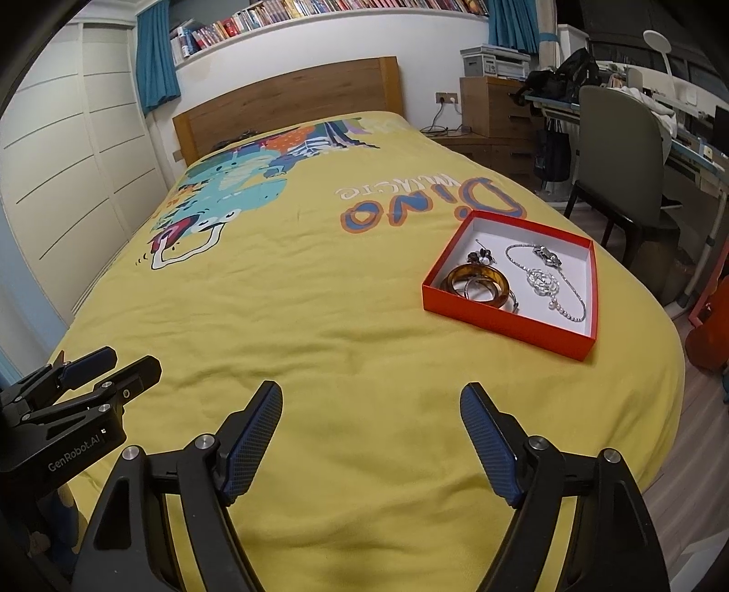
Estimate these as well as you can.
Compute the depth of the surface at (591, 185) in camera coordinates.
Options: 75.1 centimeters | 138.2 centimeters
75.1 centimeters

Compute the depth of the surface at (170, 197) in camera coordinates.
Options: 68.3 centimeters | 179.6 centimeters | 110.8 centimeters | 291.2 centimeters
110.8 centimeters

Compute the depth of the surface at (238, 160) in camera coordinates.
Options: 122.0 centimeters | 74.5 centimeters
122.0 centimeters

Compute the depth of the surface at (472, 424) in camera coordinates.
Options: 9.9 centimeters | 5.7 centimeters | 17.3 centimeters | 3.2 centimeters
9.9 centimeters

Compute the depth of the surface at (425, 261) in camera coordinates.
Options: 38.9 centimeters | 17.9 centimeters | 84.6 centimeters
38.9 centimeters

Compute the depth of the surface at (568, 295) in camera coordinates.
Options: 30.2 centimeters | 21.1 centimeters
30.2 centimeters

